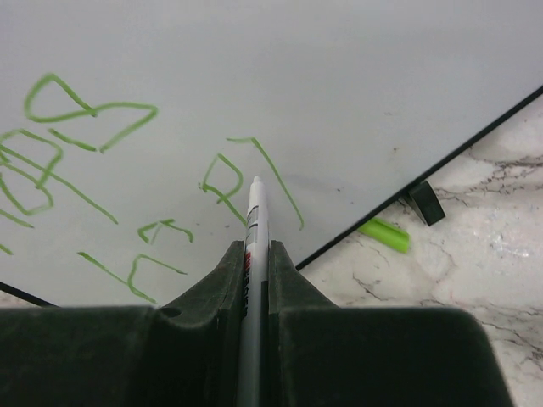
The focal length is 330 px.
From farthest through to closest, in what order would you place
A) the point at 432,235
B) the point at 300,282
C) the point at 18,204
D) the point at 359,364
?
the point at 432,235
the point at 18,204
the point at 300,282
the point at 359,364

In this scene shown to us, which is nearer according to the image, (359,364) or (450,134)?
(359,364)

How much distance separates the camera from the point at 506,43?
191 mm

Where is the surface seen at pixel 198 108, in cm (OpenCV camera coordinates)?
(-3.8, -4.9, 16.8)

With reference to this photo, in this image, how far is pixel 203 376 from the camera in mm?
51

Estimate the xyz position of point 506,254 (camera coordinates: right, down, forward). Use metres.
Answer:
(0.155, 0.033, 0.219)

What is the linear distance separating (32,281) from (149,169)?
0.107 meters

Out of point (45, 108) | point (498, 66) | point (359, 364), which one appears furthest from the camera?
point (498, 66)

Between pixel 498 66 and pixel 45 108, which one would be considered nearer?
pixel 45 108

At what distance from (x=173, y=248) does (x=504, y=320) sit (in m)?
0.221

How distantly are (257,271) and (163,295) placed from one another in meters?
0.142

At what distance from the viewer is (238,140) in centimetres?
18.2

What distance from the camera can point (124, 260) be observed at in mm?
209

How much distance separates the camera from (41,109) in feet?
0.499

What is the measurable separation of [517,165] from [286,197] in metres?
0.159

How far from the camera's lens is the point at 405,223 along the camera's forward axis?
243 mm

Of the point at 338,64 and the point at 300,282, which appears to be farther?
the point at 338,64

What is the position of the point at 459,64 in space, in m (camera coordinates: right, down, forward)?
(0.107, -0.081, 0.189)

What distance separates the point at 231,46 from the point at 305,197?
99 mm

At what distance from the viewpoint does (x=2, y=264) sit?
0.191 meters

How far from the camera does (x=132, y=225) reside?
0.644 feet

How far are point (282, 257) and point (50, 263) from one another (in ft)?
0.518

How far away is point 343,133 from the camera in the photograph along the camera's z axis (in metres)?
0.194
